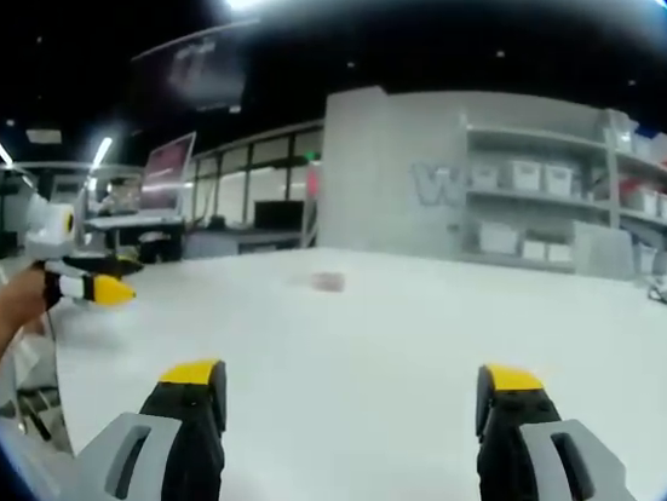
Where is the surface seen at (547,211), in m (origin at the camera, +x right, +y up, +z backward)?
(2.339, 0.434, -2.068)

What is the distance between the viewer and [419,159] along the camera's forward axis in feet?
9.05

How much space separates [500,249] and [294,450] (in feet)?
8.50

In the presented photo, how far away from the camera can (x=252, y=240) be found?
2.45m

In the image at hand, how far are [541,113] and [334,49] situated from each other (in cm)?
253.6

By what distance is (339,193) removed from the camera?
10.130 feet

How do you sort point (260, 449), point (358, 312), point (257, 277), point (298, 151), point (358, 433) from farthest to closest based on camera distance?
point (298, 151) → point (257, 277) → point (358, 312) → point (358, 433) → point (260, 449)

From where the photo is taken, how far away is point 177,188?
60.8cm

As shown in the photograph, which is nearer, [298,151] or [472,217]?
[472,217]

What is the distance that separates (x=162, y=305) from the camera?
13.28 inches

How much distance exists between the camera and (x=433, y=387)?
7.55 inches

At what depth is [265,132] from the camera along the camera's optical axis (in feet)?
12.79

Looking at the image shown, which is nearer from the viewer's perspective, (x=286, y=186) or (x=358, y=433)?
(x=358, y=433)

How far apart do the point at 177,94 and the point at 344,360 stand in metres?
0.85

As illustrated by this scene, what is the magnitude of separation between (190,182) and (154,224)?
520.3 cm

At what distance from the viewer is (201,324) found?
0.30m

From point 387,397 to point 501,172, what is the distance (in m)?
2.57

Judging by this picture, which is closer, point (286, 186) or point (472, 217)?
point (472, 217)

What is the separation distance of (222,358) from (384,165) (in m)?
3.02

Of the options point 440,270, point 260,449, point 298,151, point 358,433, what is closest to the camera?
point 260,449

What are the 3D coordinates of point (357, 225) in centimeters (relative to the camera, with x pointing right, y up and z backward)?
(28.9, 29.6, -305.1)

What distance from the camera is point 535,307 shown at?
39.7cm

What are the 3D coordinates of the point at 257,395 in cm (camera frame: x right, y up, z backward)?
(-6.2, -11.6, -17.6)
